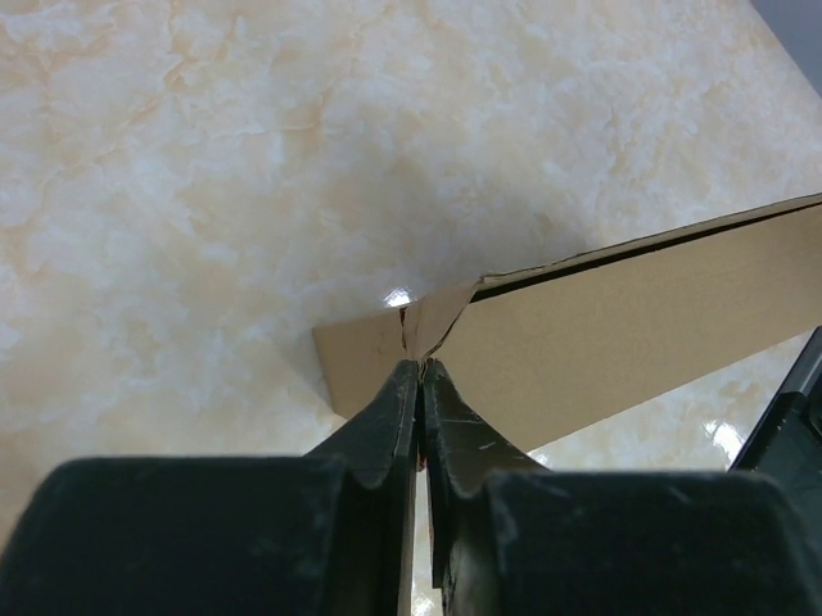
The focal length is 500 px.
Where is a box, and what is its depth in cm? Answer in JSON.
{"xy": [555, 347], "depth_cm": 19.3}
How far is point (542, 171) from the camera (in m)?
0.43
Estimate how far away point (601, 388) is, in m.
0.20
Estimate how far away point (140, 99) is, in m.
0.33
